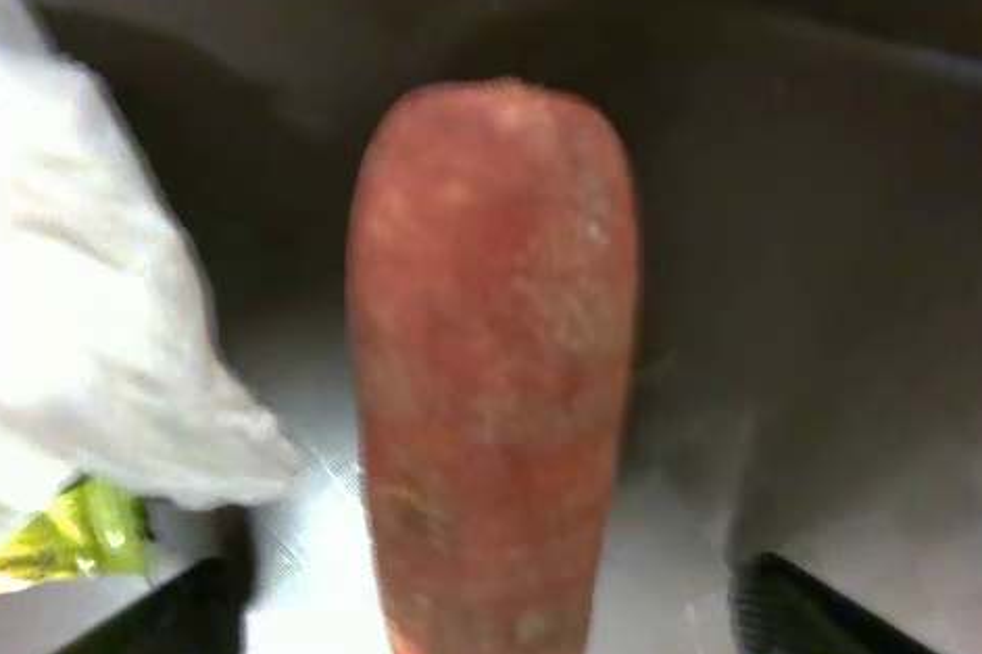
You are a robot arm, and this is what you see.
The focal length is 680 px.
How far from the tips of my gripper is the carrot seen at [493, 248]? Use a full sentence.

The Euclidean distance from the gripper fingertips to the carrot seen at [493, 248] is 0.060 m.

